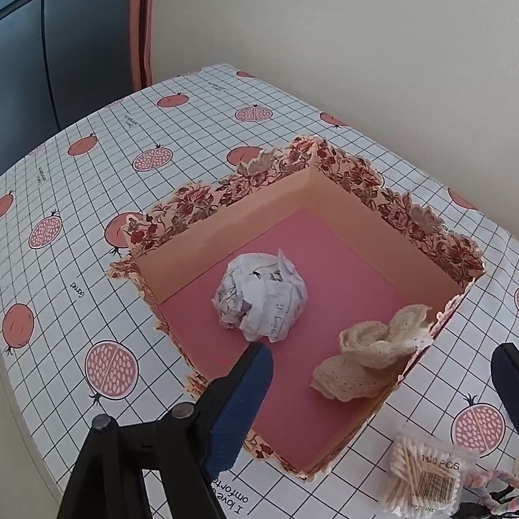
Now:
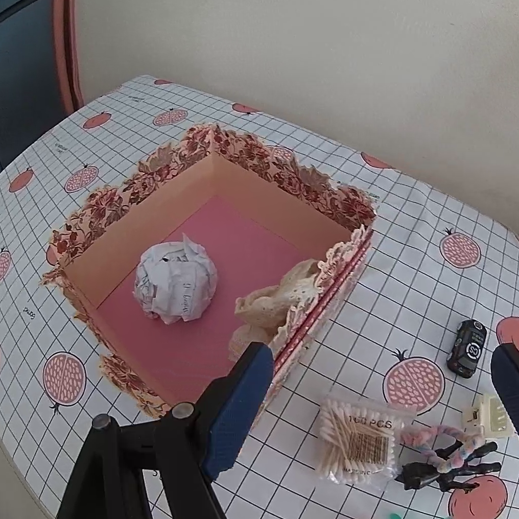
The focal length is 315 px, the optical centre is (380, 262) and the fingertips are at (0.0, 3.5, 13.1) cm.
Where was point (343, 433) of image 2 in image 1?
[414, 470]
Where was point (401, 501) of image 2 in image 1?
out of view
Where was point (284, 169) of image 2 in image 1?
[393, 202]
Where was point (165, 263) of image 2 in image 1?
[259, 280]
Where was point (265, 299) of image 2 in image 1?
[383, 343]
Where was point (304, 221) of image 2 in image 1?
[404, 258]
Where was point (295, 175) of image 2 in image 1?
[404, 211]
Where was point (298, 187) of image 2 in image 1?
[405, 223]
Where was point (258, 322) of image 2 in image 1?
[365, 361]
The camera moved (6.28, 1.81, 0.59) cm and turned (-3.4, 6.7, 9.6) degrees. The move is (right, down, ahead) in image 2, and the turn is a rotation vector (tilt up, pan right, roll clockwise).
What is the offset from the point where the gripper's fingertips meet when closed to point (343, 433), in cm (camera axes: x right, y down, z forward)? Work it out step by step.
Match in image 1: (414, 470)
Lens distortion: too large to triangulate
Depth: about 24.1 cm
Right of the camera: about -3.1 cm
Down from the camera: about 14.7 cm
Offset = (right, down, depth) - fingertips = (-3.1, 14.7, 24.1) - (0.0, 3.5, 13.1) = (-3.1, 11.2, 11.0) cm
Would closing now pinch that exact spot? no
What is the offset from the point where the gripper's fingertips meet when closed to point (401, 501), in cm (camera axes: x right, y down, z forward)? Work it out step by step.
Match in image 1: out of view, so can't triangulate
Depth: about 23.2 cm
Right of the camera: about 2.0 cm
Down from the camera: about 22.4 cm
Offset = (right, down, depth) - fingertips = (2.0, 22.4, 23.2) - (0.0, 3.5, 13.1) = (2.0, 18.9, 10.1) cm
Would closing now pinch that exact spot? no
